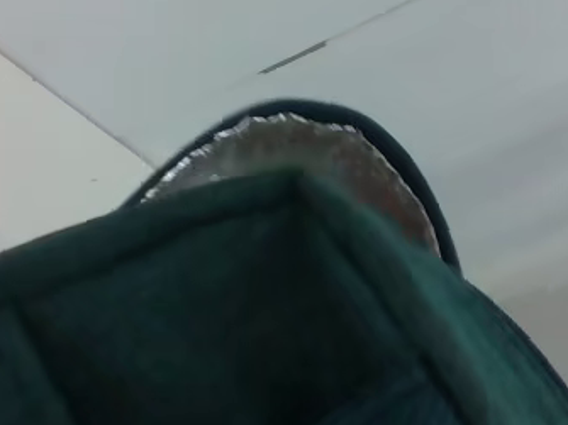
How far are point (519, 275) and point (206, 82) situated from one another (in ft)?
2.941

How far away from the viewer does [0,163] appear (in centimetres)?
46.7

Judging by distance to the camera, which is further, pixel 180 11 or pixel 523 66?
pixel 523 66

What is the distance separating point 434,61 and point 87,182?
0.253m

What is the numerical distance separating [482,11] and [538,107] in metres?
0.204

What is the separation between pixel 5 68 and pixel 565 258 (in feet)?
3.419

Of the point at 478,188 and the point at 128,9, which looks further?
the point at 478,188

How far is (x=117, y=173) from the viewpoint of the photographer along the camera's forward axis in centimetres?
62.8

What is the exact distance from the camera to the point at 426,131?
795 mm

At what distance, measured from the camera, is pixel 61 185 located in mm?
531

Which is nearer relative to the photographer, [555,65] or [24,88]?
[24,88]

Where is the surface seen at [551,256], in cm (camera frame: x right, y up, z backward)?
(35.5, -5.9, -138.0)

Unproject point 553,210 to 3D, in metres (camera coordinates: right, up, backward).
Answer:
(0.296, 0.001, -1.146)

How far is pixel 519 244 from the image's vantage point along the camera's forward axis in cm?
124.7

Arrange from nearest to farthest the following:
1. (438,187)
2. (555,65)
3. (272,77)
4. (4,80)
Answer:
(4,80) → (272,77) → (555,65) → (438,187)

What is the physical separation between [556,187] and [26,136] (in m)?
0.681

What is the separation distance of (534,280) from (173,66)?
101.9 centimetres

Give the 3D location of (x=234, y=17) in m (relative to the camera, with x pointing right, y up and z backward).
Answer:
(-0.026, 0.104, -0.556)

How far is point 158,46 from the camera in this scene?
558 mm

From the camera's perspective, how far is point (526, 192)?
1.043 meters

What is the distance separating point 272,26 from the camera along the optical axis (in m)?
0.577

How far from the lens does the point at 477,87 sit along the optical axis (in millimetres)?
750

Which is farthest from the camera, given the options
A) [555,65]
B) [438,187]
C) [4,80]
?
[438,187]
